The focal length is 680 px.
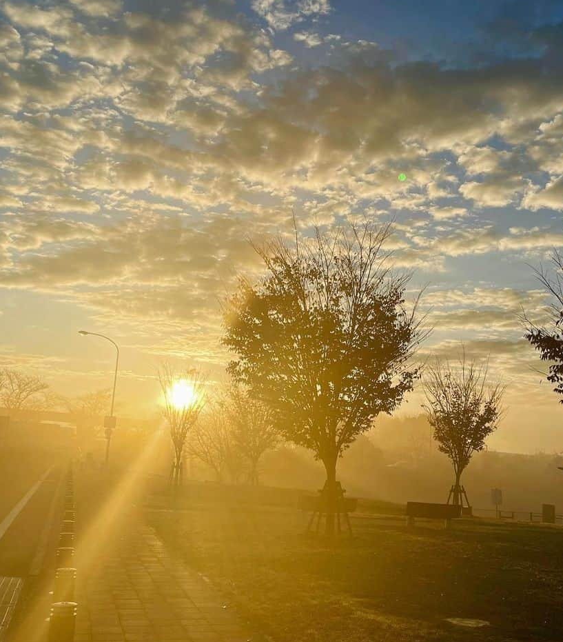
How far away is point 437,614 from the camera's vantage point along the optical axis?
8.92 meters

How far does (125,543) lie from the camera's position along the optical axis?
562 inches

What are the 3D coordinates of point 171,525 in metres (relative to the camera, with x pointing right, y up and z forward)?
(-2.88, -5.37, 18.12)

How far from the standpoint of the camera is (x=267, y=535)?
1690cm

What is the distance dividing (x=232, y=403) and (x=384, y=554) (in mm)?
34440

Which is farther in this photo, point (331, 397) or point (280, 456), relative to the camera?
point (280, 456)

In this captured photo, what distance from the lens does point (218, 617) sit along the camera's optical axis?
8.28 meters

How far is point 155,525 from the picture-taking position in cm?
1807

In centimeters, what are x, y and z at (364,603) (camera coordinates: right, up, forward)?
(115, -388, 945)

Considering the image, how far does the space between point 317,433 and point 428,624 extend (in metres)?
8.66

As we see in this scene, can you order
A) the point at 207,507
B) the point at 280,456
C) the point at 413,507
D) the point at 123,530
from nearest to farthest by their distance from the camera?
the point at 123,530 < the point at 413,507 < the point at 207,507 < the point at 280,456

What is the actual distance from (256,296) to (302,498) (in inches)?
229

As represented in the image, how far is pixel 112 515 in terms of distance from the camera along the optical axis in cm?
1996

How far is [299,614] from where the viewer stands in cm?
850

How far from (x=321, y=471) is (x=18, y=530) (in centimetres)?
6493

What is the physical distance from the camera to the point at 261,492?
35753 mm

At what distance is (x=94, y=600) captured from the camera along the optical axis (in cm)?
880

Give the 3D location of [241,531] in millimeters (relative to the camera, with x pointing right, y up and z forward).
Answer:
(-1009, -5333, 17432)

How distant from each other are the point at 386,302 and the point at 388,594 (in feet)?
27.0

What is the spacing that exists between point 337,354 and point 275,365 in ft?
5.25

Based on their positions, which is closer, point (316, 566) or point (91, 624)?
point (91, 624)

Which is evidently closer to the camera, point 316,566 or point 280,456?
point 316,566

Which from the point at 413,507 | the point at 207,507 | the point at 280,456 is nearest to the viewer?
the point at 413,507
